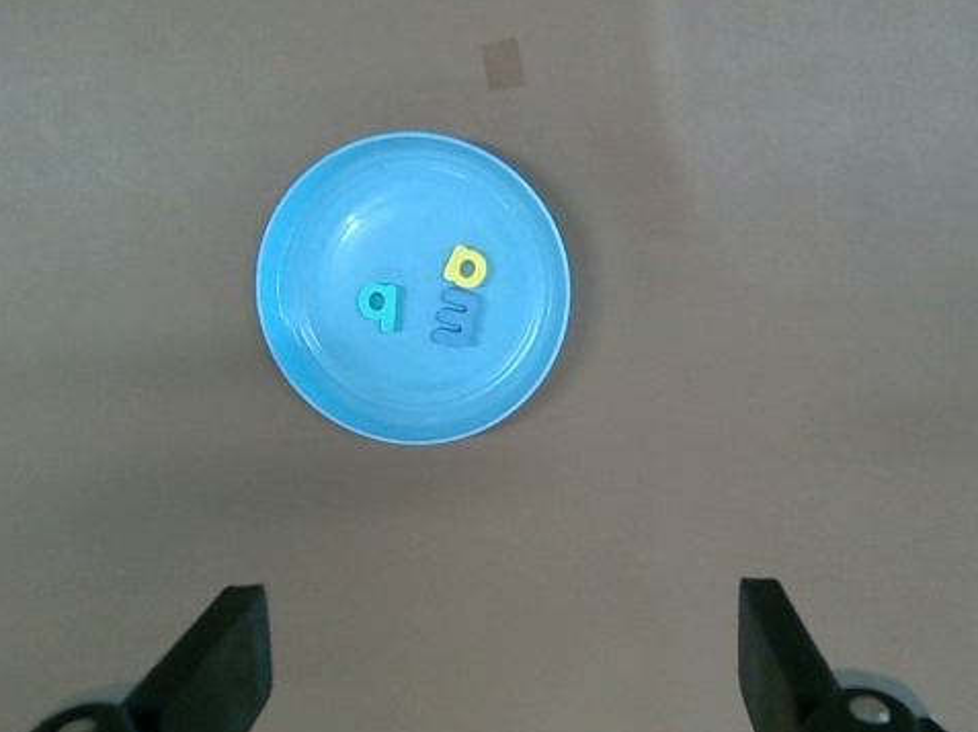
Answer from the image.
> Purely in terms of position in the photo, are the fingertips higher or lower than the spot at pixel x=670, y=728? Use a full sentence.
The fingertips are higher in the photo.
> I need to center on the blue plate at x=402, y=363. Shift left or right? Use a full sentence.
The lateral correction needed for the blue plate at x=402, y=363 is to the left.
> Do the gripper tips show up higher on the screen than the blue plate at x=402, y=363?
No.
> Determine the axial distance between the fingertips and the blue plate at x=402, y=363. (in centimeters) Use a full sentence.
The blue plate at x=402, y=363 lies ahead of the gripper tips, along the gripper axis, by 36.1 cm.
